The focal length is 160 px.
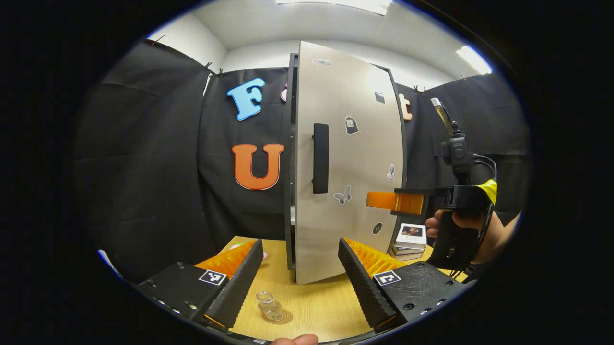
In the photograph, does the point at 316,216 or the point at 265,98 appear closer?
the point at 316,216

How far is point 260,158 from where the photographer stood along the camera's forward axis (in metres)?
0.84

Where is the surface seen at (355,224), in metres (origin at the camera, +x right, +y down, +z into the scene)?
(0.121, 0.140, 0.343)

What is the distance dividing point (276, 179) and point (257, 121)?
0.41 m

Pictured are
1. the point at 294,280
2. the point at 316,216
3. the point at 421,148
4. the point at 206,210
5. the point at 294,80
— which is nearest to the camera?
the point at 316,216

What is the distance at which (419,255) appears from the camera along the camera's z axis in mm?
506

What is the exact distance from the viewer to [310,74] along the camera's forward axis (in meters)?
0.28

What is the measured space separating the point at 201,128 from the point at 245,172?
1.507 feet

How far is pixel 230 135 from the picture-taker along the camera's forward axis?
82.0 cm

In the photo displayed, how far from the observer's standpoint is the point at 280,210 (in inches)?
33.77

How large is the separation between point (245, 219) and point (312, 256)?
26.10 inches

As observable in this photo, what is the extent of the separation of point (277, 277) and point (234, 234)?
20.16 inches

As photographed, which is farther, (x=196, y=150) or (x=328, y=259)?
(x=196, y=150)

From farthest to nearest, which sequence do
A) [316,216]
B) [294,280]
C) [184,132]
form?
[184,132] > [294,280] > [316,216]

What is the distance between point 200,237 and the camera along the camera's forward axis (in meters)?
0.73

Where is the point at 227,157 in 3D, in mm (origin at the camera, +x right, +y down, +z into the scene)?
(-464, -115, 818)

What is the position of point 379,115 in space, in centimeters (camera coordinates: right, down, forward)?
(19.6, -18.0, 34.8)

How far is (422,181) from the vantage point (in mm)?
1014

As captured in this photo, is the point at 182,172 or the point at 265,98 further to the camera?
the point at 265,98

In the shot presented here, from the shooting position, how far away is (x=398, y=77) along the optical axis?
0.95 meters

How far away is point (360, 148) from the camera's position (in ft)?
1.08

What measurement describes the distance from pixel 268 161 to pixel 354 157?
1.989ft

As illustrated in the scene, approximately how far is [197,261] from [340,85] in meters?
1.24
